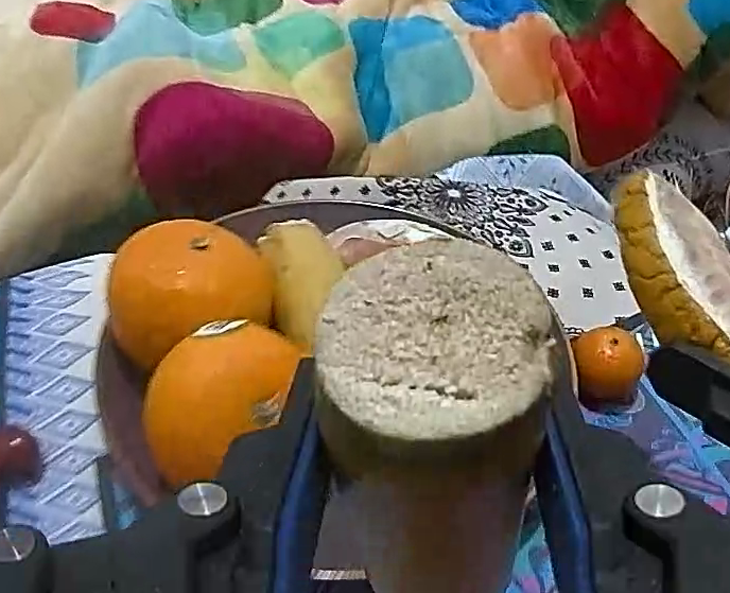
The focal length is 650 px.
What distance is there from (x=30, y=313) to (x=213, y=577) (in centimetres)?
25.2

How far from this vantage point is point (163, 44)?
0.469 m

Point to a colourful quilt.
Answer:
(219, 57)

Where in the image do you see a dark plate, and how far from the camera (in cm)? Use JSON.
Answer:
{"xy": [113, 377], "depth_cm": 24.6}

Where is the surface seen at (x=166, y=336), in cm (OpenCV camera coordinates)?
(-7.2, 1.6, 23.0)

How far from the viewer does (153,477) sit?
0.217m

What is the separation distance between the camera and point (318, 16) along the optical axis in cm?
57.3

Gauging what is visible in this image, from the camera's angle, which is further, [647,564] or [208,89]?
[208,89]

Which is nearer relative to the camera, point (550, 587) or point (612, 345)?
point (550, 587)

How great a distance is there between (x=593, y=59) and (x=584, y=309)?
0.401m

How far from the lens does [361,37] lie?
562 millimetres

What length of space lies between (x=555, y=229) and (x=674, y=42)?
35.4 cm

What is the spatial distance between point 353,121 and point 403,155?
5.3cm

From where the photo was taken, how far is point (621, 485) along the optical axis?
0.082m

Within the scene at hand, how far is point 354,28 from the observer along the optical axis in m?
0.562

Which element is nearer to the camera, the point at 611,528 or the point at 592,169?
the point at 611,528

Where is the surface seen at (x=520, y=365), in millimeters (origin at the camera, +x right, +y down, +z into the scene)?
(23, 10, 94)

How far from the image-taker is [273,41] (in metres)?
0.553

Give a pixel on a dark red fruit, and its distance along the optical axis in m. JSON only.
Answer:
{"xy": [12, 449], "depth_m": 0.222}

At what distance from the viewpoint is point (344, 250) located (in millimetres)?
311
